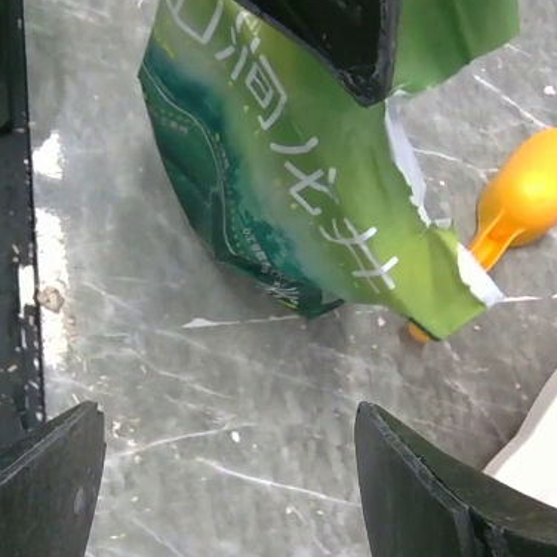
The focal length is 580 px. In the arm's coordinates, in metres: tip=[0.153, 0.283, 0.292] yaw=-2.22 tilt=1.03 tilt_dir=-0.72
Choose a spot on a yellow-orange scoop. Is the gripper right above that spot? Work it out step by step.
Yellow-orange scoop: pixel (525, 199)
Spot straight below the gripper: (198, 424)
Offset right in the image ≈ 0.244 m
Offset up in the image ≈ 0.169 m
Image right, in the arm's axes = (cos(yaw), sin(yaw)) = (cos(-2.22), sin(-2.22)) = (-0.605, -0.797)
Image up, in the arm's axes = (-sin(yaw), cos(yaw)) = (0.797, -0.605)
Move = offset right × image right + offset up × image up = 0.244 × (-0.605, -0.797) + 0.169 × (0.797, -0.605) = (-0.013, -0.297) m
Goal = tip + move = (0.153, 0.283) + (-0.013, -0.297) = (0.140, -0.014) m
Distance to move = √((-0.013)² + (-0.297)²) = 0.297 m
Lined up (within 0.02 m)? 0.297 ≥ 0.02, so no
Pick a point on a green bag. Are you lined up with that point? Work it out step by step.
Green bag: pixel (298, 179)
Spot straight below the gripper: (198, 424)
Offset right in the image ≈ 0.042 m
Offset up in the image ≈ 0.115 m
Image right, in the arm's axes = (cos(yaw), sin(yaw)) = (cos(-2.22), sin(-2.22)) = (-0.605, -0.797)
Image up, in the arm's axes = (-sin(yaw), cos(yaw)) = (0.797, -0.605)
Move = offset right × image right + offset up × image up = 0.042 × (-0.605, -0.797) + 0.115 × (0.797, -0.605) = (0.066, -0.103) m
Goal = tip + move = (0.153, 0.283) + (0.066, -0.103) = (0.219, 0.180) m
Distance to move = √(0.066² + (-0.103)²) = 0.122 m
Lined up (within 0.02 m)? 0.122 ≥ 0.02, so no
